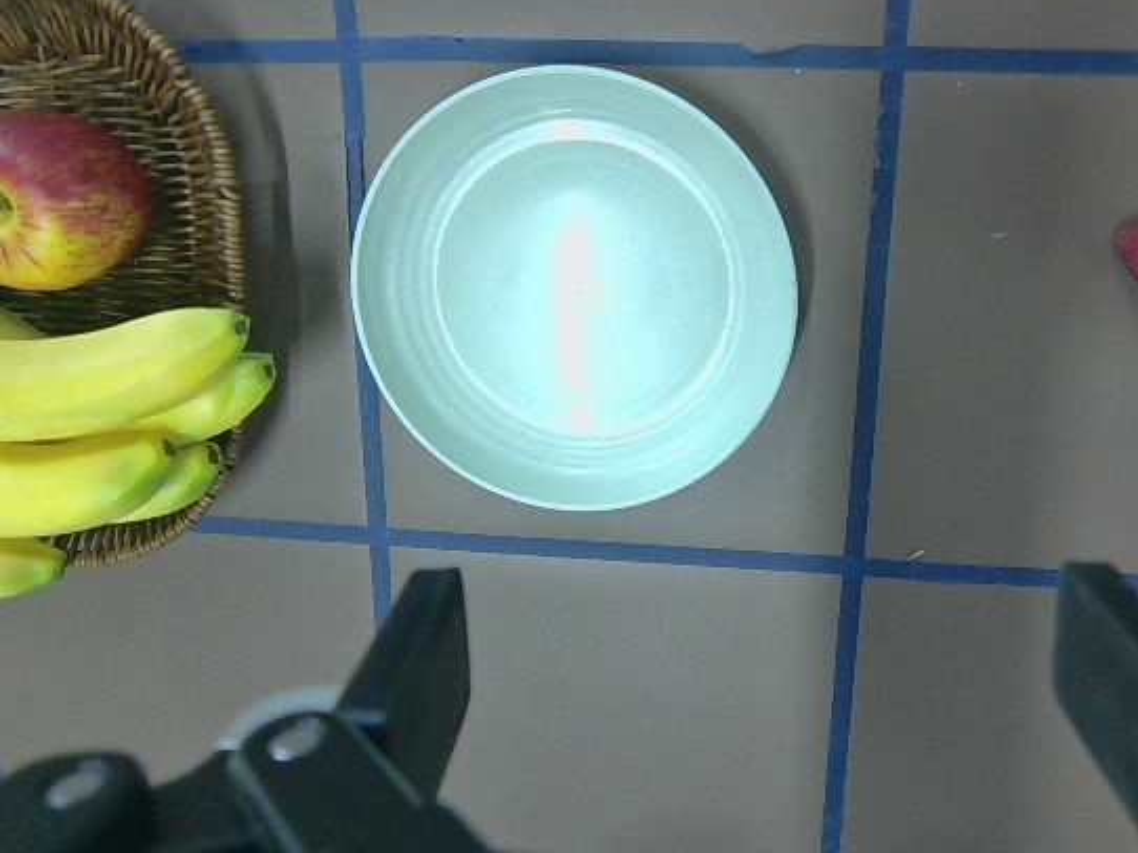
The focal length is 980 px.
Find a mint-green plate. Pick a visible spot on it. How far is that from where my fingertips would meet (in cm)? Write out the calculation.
Where the fingertips would meet: pixel (759, 585), depth ≈ 15.9 cm
Mint-green plate: pixel (576, 284), depth ≈ 44.5 cm
Forward = object depth − fingertip depth = 44.5 − 15.9 = 28.6 cm
Right of the fingertips ≈ -6.2 cm
Down from the fingertips ≈ -6.7 cm
Total distance = √(forward² + right² + down²) = √(28.6² + (-6.2)² + (-6.7)²) = 30.0 cm
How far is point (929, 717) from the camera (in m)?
0.495
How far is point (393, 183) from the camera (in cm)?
42.6
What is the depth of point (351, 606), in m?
0.508
